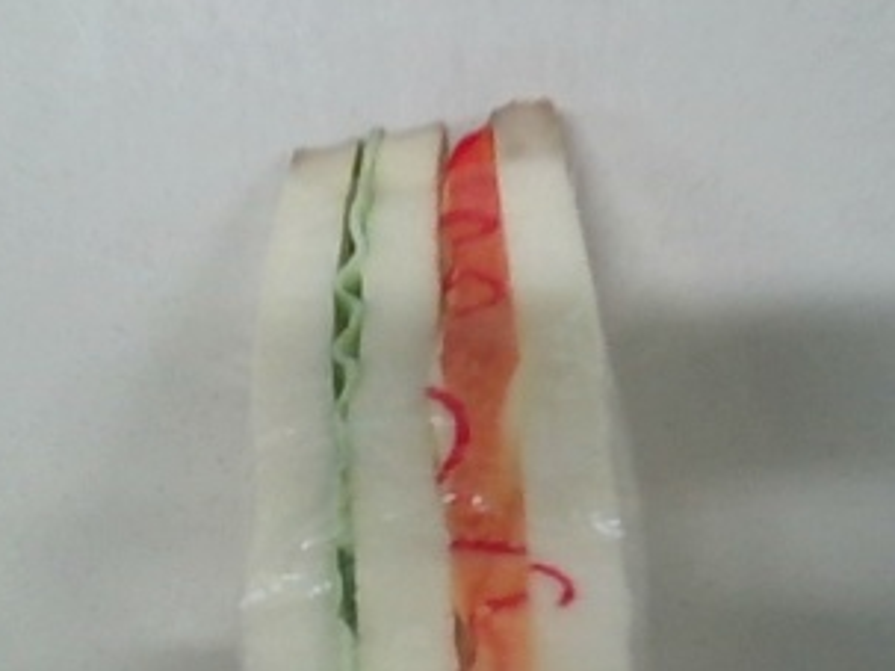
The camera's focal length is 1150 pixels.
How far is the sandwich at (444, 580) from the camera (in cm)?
14.7
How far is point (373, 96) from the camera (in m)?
0.196
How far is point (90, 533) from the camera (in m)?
0.212
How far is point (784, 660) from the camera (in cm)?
21.1
